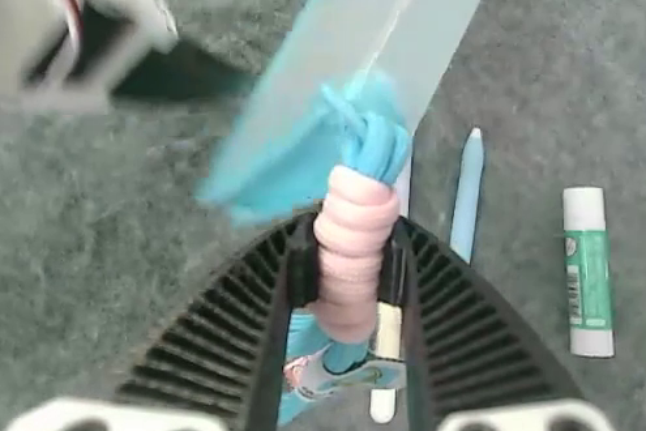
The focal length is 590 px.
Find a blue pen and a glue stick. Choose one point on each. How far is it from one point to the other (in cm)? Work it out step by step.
Blue pen: pixel (466, 195), depth ≈ 29.6 cm
Glue stick: pixel (587, 272), depth ≈ 28.8 cm
Difference in the image plane ≈ 6.9 cm
Depth difference = 29.6 − 28.8 = 0.8 cm
Distance = √(difference in the image plane² + depth difference²) = √(6.9² + 0.8²) = 6.9 cm
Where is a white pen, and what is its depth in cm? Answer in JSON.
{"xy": [381, 400], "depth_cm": 26.5}
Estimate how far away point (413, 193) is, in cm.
29.8
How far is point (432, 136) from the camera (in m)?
0.308
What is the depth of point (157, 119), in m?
0.285
